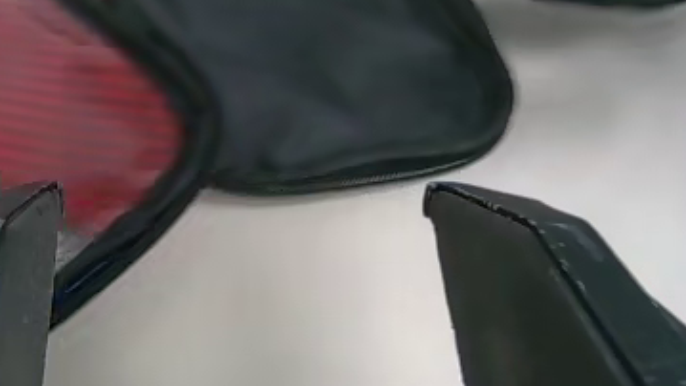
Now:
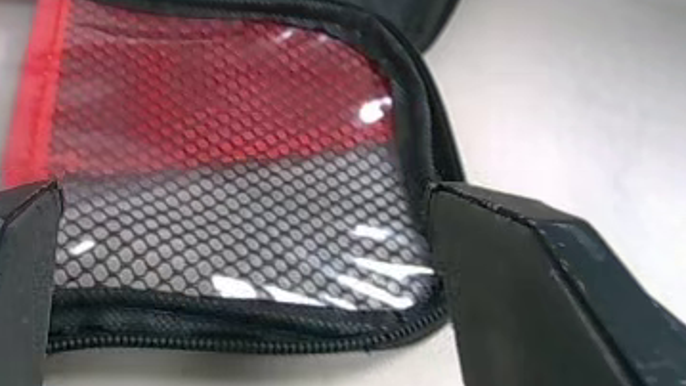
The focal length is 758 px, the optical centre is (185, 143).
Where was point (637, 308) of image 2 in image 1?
on the gripper
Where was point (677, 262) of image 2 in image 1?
out of view
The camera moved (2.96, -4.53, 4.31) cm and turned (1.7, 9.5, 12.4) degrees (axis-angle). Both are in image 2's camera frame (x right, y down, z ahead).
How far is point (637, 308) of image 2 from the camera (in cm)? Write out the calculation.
In image 1: it moves with the camera, so can't triangulate
Depth ≈ 6.7 cm
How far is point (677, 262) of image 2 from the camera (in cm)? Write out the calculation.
In image 1: out of view, so can't triangulate
Depth ≈ 20.4 cm
